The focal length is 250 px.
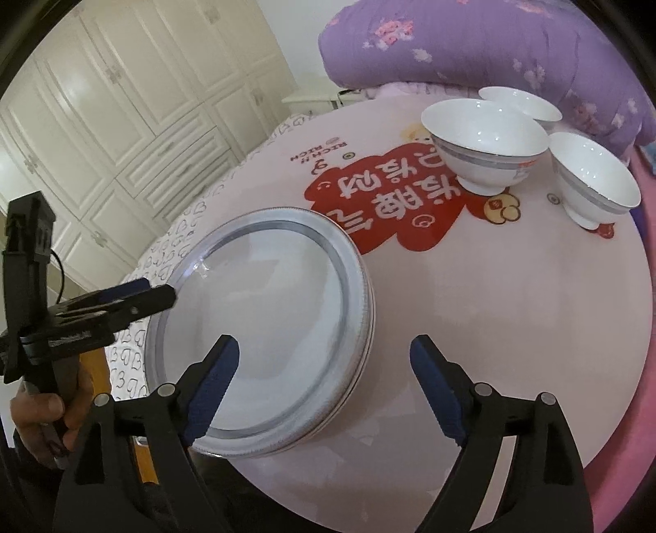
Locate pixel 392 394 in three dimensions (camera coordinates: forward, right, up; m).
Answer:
(0.143, 0.044, -0.079)

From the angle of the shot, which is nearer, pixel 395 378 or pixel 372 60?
pixel 395 378

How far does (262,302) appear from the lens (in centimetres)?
20.2

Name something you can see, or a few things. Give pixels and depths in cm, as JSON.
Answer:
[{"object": "bench", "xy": [492, 328], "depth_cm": 14.1}, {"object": "stacked plates", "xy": [267, 324], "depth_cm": 19.1}]

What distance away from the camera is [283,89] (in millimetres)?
1635

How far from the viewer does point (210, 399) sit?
0.248ft

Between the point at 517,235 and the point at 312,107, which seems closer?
the point at 517,235

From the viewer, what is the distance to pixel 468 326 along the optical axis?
149mm

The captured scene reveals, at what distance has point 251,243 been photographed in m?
0.22

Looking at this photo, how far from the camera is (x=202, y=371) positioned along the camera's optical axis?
0.257 feet

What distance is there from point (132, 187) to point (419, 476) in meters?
1.90

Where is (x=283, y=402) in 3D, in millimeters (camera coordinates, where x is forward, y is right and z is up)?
(143, -26, -83)

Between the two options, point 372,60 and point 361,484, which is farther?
point 372,60

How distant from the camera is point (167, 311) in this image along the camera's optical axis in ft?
0.63

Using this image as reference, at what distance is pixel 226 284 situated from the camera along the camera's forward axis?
0.22 metres

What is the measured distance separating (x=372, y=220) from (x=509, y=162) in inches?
5.32

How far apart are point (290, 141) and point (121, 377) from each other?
1201 mm

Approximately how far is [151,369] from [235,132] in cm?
188.7
